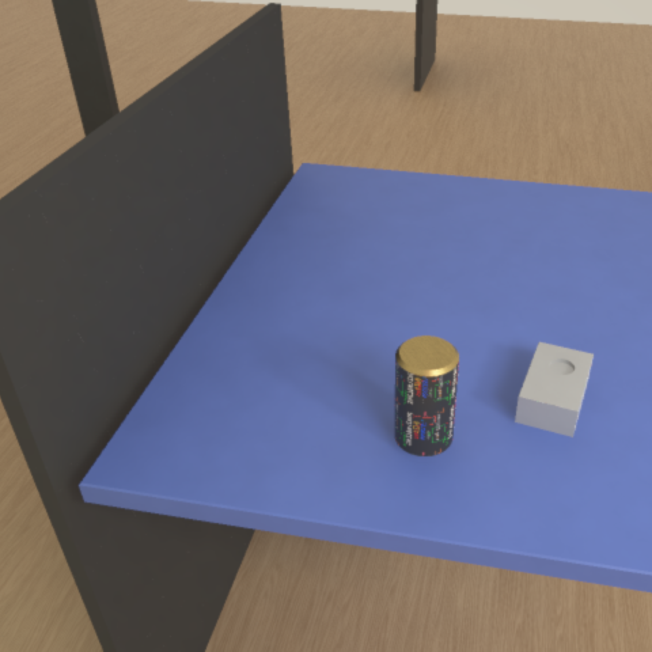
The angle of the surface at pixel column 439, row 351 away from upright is 90°.
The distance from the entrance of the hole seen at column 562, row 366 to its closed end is 0.006 metres.
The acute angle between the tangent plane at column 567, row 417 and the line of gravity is 0°.
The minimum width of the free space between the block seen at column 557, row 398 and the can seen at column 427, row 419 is 0.076 metres.
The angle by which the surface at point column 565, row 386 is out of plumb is 90°.
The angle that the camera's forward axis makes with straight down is 54°.
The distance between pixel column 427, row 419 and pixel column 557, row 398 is 0.160 metres.
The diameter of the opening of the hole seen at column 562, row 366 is 0.030 metres.
